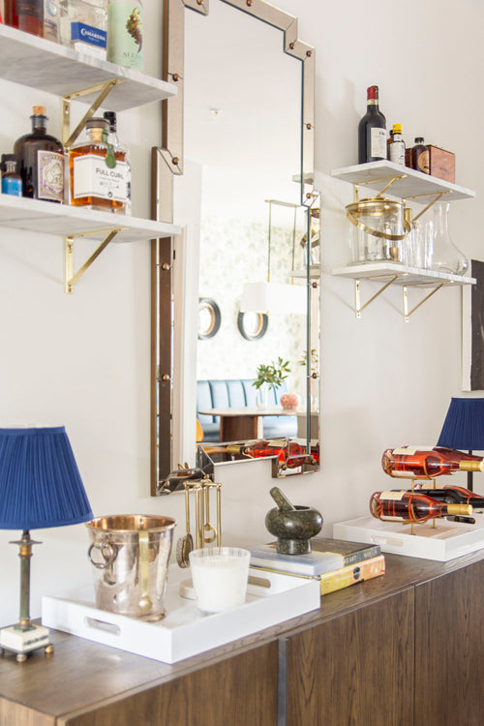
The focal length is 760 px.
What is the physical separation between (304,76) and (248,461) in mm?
1101

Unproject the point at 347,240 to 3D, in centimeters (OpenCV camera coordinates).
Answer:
(33, -38, 238)

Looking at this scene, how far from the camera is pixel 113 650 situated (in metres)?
1.33

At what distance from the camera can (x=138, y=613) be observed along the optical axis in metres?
1.38

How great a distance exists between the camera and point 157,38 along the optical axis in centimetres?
177

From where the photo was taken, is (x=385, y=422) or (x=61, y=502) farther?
(x=385, y=422)

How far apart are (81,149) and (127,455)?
0.67 metres

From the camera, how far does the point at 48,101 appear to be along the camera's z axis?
1535 millimetres

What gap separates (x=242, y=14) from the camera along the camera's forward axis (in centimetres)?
198

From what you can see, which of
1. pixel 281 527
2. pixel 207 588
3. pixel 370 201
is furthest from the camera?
pixel 370 201

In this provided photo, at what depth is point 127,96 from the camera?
1541 mm

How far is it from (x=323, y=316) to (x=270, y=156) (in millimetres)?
504

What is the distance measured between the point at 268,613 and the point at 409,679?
499 mm

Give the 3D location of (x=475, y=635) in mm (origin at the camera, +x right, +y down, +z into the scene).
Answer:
(610, 711, 1994)

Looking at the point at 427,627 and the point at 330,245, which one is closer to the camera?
the point at 427,627

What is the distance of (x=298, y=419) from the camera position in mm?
2170

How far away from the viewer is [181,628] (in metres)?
1.29

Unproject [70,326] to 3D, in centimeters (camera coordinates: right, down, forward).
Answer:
(-36, -8, 159)

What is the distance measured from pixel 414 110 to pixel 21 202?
1.87m

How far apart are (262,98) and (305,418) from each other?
2.92ft

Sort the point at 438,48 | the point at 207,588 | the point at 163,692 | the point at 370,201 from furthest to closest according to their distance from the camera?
the point at 438,48
the point at 370,201
the point at 207,588
the point at 163,692

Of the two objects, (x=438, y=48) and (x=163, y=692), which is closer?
(x=163, y=692)

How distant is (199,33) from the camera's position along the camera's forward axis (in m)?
1.85
